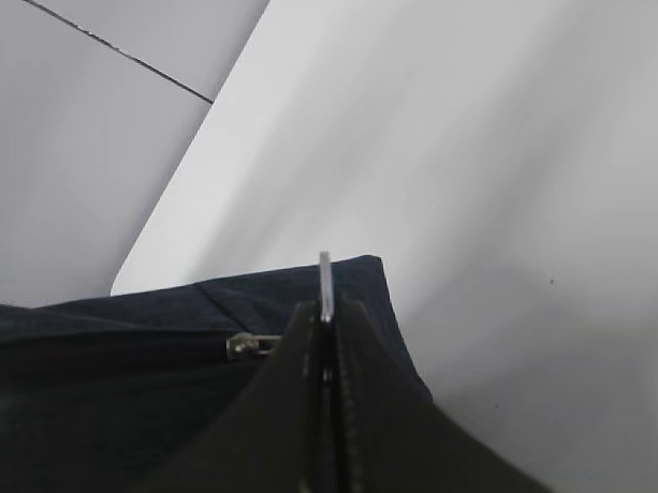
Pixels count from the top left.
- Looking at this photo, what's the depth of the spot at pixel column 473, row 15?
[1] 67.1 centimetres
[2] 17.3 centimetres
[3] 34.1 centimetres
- 3
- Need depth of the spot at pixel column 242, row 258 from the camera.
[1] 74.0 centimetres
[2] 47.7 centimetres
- 2
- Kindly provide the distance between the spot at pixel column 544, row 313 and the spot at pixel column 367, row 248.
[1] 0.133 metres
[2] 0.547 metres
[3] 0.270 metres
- 1
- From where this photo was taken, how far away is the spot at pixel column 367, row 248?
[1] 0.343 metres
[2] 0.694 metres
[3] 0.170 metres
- 1
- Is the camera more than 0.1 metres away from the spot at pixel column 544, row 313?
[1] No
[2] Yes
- 2
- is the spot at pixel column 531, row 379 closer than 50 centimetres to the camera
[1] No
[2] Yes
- 2
